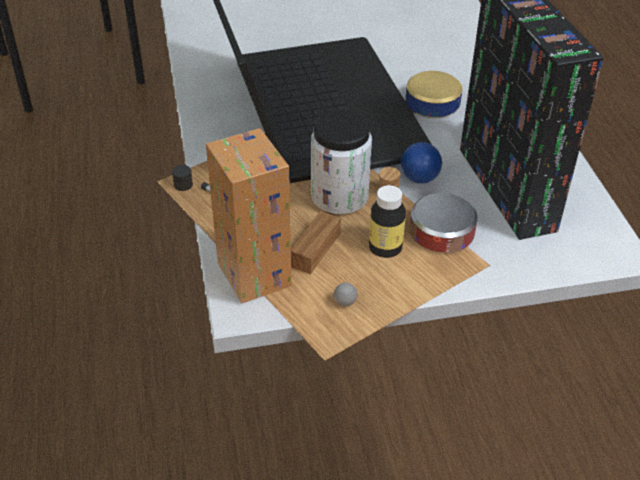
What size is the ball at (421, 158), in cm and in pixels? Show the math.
Real size ≈ 5.5 cm
Endpoints: (421, 142), (421, 183)
Size in pixels = 183 − 142 = 41 px
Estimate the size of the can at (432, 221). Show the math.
Real size ≈ 8.3 cm
Endpoints: (410, 218), (475, 227)
Size in pixels = √((475 − 410)² + (227 − 218)²) = 66 px
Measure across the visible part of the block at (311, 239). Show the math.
Real size ≈ 3.6 cm
Endpoints: (303, 233), (327, 250)
Size in pixels = √((327 − 303)² + (250 − 233)²) = 29 px
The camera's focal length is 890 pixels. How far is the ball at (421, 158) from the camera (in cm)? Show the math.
Distance from the camera = focal length × real size ÷ size in pixels = 890 × 5.5 ÷ 41 = 119.4 cm
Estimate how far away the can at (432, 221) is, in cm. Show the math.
Distance from the camera = focal length × real size ÷ size in pixels = 890 × 8.3 ÷ 66 = 111.9 cm
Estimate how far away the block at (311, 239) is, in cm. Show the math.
Distance from the camera = focal length × real size ÷ size in pixels = 890 × 3.6 ÷ 29 = 110.5 cm
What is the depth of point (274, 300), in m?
1.080
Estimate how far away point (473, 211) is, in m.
1.147
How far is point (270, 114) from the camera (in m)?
1.337
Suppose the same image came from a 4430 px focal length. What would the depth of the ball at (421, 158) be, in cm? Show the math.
Distance from the camera = focal length × real size ÷ size in pixels = 4430 × 5.5 ÷ 41 = 594.3 cm
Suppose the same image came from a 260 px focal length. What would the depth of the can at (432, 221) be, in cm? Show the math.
Distance from the camera = focal length × real size ÷ size in pixels = 260 × 8.3 ÷ 66 = 32.7 cm
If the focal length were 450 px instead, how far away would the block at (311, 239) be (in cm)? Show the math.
Distance from the camera = focal length × real size ÷ size in pixels = 450 × 3.6 ÷ 29 = 55.9 cm
